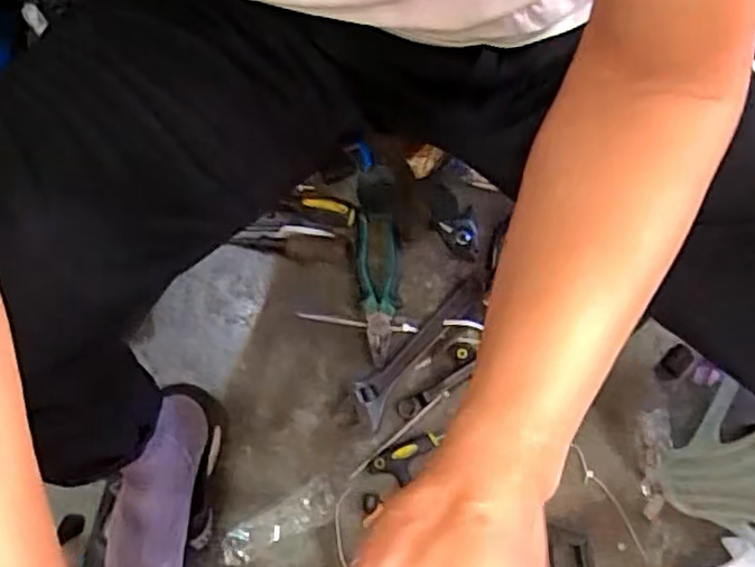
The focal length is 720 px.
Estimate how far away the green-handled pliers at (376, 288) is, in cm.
85.4
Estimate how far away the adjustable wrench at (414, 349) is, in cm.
85.0
